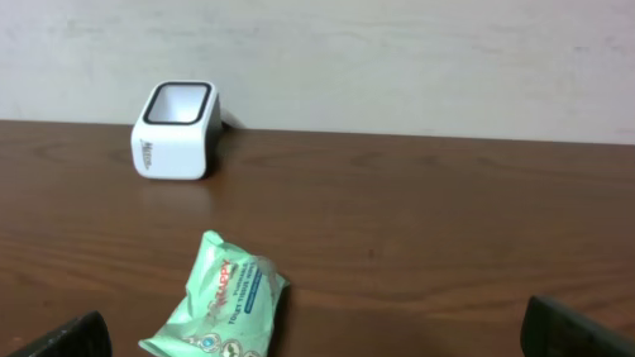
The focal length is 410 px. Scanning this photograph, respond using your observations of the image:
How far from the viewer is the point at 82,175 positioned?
19.31 inches

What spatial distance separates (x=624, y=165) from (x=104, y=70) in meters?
0.705

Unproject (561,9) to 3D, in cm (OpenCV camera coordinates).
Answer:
(28.7, -19.9, 49.5)

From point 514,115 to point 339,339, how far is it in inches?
16.55

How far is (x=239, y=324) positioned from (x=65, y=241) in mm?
233

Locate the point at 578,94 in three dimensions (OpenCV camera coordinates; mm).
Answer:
(337, -108, 539)

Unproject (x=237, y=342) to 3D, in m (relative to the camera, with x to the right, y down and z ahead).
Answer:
(-0.049, 0.099, 0.244)

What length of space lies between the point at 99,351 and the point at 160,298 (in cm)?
24.9

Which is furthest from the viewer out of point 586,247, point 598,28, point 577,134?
point 577,134

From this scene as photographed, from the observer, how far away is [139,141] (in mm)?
459

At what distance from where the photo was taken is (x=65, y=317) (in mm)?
301

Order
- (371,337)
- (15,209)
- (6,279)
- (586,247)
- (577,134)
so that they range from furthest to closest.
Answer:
(577,134)
(15,209)
(586,247)
(6,279)
(371,337)

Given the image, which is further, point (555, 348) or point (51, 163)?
point (51, 163)

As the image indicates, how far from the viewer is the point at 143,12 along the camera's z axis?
1.786 ft

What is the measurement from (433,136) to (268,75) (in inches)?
9.66

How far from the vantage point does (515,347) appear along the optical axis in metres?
0.280

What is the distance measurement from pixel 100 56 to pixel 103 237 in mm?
318

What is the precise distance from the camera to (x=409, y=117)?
1.897ft

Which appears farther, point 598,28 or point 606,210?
point 598,28

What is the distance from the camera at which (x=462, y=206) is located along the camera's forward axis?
1.410 feet

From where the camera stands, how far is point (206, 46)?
1.831 feet

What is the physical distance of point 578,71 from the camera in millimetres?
526

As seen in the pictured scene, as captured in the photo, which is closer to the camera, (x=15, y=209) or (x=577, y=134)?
(x=15, y=209)
